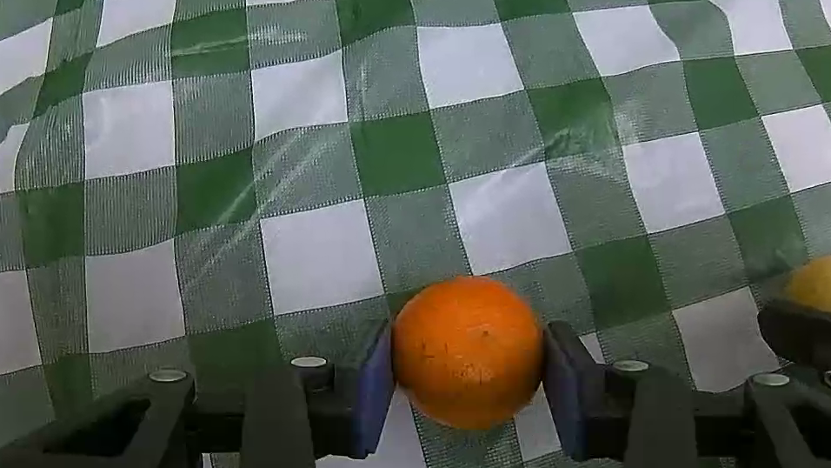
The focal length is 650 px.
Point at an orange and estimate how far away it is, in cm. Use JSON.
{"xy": [469, 351], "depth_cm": 13.5}
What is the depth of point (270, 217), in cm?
19.0
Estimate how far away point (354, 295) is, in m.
0.18
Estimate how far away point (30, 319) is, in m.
0.16
